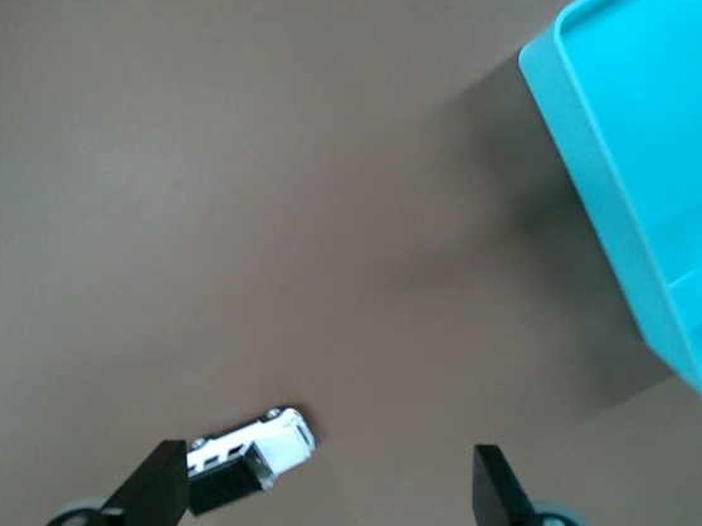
Is the target, the turquoise bin located at (x=647, y=72), left or right of where the fingers are?
=> Right.
how far away is the turquoise bin located at (x=647, y=72) from the camera in this shot
No need to be exact.
=> 39 cm.
Figure out if the end effector must move up or down in its own image frame to point at the turquoise bin located at (x=647, y=72).
=> Up.
